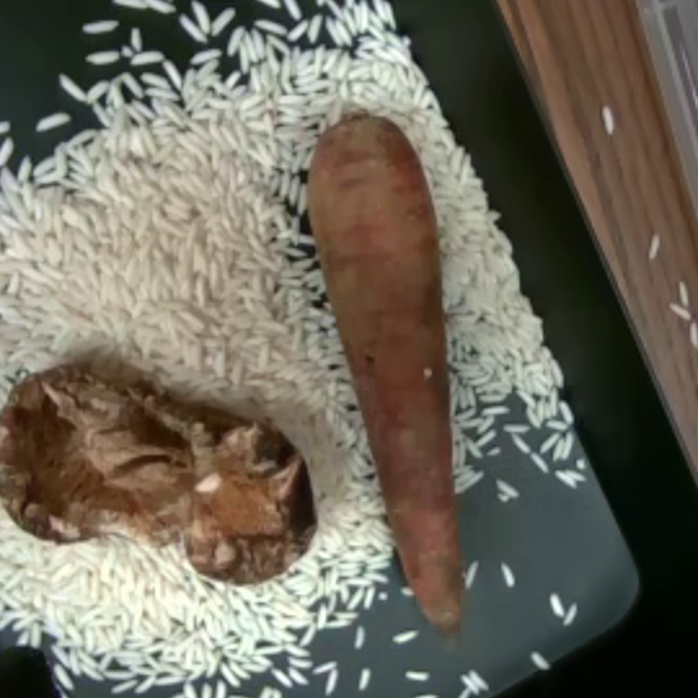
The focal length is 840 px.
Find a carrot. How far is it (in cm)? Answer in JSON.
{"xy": [370, 197], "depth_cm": 17.3}
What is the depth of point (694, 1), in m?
0.202
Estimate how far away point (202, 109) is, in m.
0.184
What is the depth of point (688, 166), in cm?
21.2
